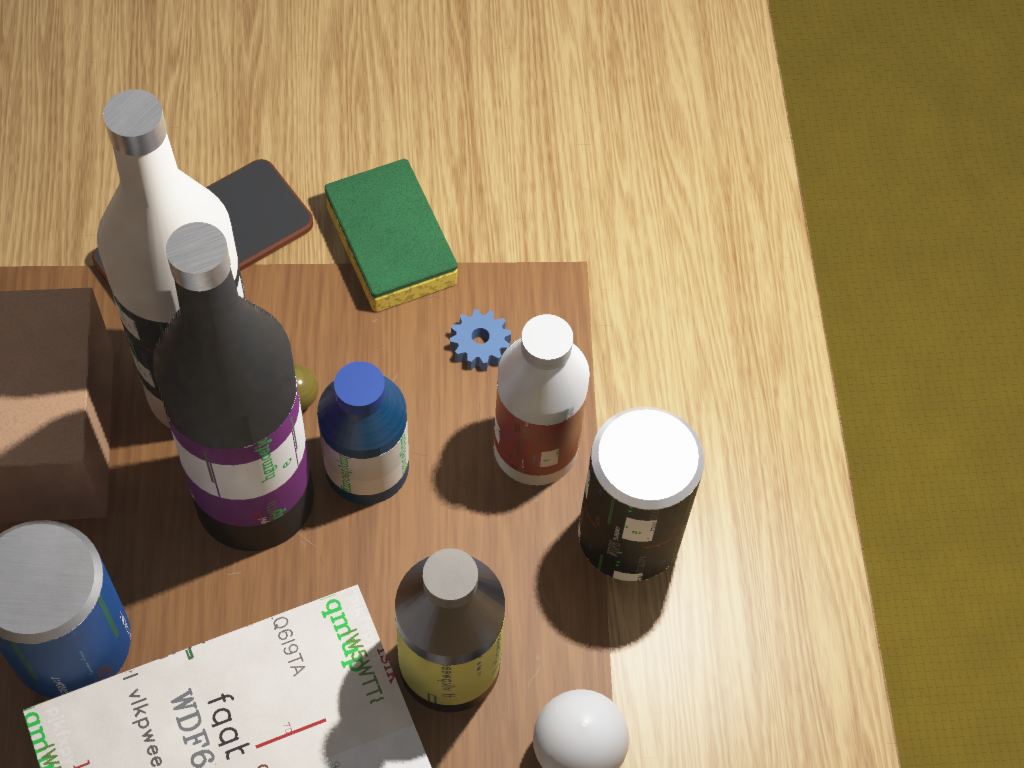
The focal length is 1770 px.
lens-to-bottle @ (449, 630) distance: 97.2 cm
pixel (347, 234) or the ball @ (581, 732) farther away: pixel (347, 234)
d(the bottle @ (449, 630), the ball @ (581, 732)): 10.6 cm
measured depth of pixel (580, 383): 105.7 cm
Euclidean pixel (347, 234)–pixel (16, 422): 26.3 cm
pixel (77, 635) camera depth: 99.0 cm
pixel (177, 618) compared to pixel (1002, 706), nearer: pixel (177, 618)
